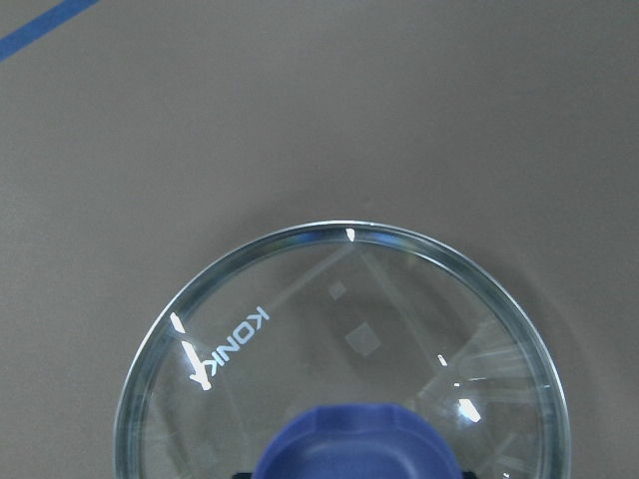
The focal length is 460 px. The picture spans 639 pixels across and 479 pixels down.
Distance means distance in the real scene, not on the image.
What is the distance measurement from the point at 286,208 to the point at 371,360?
0.264ft

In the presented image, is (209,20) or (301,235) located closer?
(301,235)

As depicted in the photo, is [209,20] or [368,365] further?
[209,20]

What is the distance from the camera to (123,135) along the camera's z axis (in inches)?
8.75

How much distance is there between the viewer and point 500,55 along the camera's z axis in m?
0.227

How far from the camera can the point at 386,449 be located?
13.7cm

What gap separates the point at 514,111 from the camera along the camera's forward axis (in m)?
0.224

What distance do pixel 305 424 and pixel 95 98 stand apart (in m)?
0.182

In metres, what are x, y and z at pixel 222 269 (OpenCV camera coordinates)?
(-0.043, 0.013, 0.205)

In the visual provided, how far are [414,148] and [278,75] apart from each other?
75 millimetres

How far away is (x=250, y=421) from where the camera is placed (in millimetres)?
204

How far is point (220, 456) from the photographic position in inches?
7.98

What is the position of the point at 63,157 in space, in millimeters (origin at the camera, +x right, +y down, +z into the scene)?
(-122, -40, 221)

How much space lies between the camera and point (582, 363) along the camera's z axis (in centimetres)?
21.2

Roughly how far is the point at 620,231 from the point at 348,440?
168 mm

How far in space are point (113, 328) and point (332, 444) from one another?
125mm

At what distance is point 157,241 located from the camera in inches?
8.53

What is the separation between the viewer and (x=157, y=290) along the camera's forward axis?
0.703 feet

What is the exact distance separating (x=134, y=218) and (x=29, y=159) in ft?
0.193

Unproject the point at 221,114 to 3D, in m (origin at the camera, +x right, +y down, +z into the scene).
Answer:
(-0.047, -0.061, 0.223)
